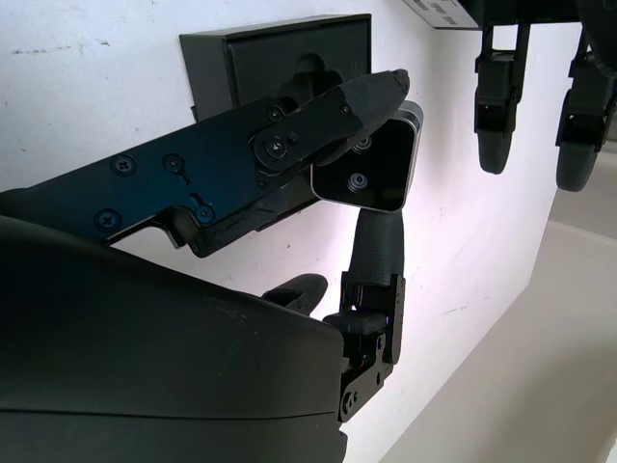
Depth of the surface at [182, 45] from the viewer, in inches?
Looks like 6.5 inches.
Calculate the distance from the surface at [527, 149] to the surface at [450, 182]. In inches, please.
The distance is about 8.4 inches.
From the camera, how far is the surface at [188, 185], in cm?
The depth is 7.7 centimetres.
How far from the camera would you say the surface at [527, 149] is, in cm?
Looks like 53.4 centimetres.
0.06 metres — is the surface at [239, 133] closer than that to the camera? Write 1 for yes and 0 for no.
0
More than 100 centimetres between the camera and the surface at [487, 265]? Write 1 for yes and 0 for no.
0
